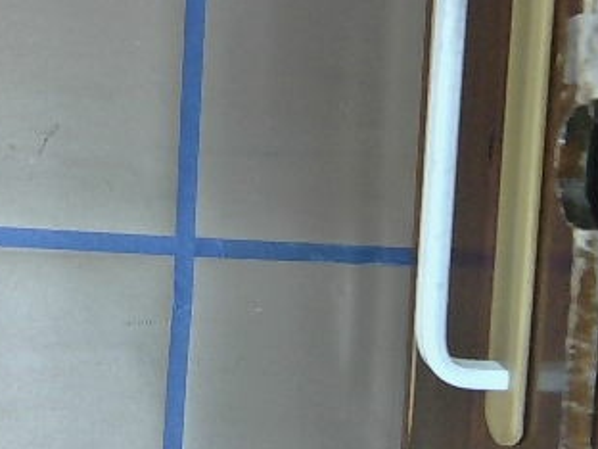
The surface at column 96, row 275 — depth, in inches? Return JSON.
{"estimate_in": 17.6}
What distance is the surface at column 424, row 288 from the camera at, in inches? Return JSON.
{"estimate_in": 12.2}
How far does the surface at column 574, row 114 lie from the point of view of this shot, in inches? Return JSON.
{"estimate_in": 11.0}
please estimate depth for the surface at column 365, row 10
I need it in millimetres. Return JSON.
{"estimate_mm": 451}
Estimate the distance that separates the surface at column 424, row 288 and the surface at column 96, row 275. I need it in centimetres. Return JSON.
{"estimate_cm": 20.0}
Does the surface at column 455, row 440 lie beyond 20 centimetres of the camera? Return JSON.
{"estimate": true}
